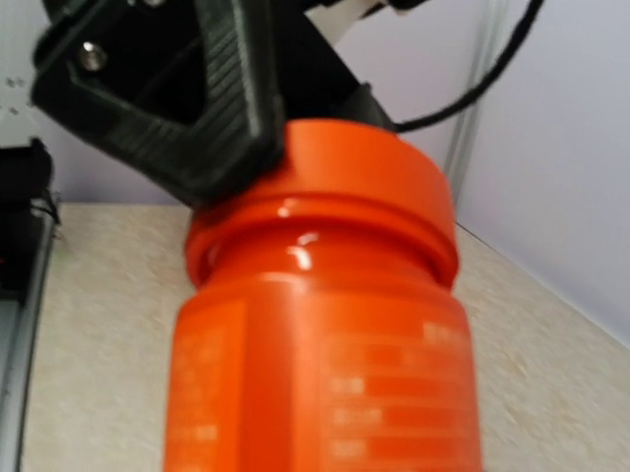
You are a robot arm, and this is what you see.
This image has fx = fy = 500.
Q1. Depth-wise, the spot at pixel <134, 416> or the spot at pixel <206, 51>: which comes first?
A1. the spot at pixel <206, 51>

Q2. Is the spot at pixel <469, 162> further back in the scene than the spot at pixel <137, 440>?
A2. yes

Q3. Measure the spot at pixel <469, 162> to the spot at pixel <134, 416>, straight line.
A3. 82 cm

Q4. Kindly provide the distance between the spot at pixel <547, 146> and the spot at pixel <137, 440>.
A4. 76 cm

